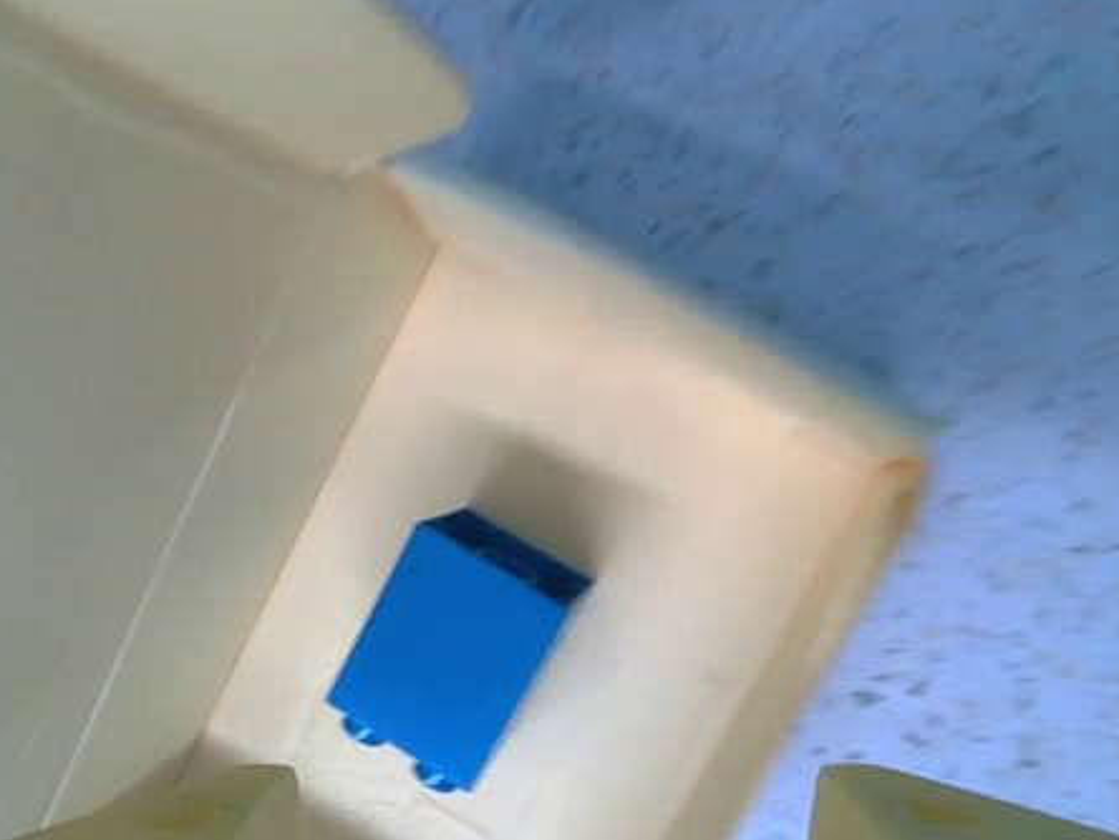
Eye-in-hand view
Suppose the image is mirrored across its horizontal midline. Is the box at <119, 359> then right or left of centre? Answer: Left
Ignoring the half of the frame that the part of the box at <119, 359> is missing from, which half remains to look at, left or right? Answer: Left
